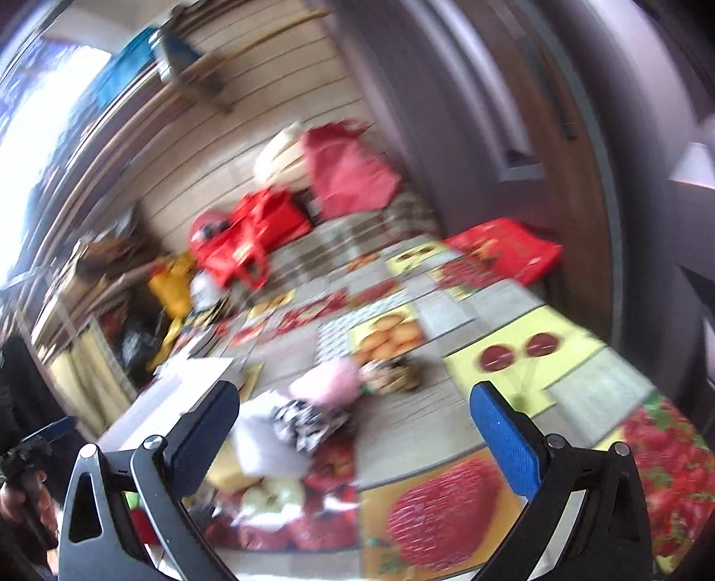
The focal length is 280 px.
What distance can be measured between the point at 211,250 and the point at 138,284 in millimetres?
745

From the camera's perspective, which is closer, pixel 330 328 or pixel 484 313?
pixel 484 313

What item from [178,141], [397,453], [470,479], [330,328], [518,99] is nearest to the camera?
[470,479]

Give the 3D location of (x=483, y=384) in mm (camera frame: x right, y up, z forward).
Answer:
(51, -32, 98)

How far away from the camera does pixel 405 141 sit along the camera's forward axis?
2.505 ft

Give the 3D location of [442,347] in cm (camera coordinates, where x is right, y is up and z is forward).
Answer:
(9.5, -4.7, 28.6)

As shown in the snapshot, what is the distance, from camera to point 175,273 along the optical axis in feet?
3.307

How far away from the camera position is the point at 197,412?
0.078 meters

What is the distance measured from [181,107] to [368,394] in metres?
1.357

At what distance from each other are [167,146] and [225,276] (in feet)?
2.866

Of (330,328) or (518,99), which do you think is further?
(330,328)

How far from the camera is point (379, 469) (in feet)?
0.601

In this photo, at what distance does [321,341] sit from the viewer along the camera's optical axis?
0.429 m

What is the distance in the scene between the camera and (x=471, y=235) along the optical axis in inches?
29.80

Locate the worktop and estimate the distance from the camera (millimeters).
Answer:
(416, 429), 204 millimeters

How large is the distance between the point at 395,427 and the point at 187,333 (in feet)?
3.452

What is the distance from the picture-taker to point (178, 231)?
1154mm

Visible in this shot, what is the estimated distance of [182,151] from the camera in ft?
3.318
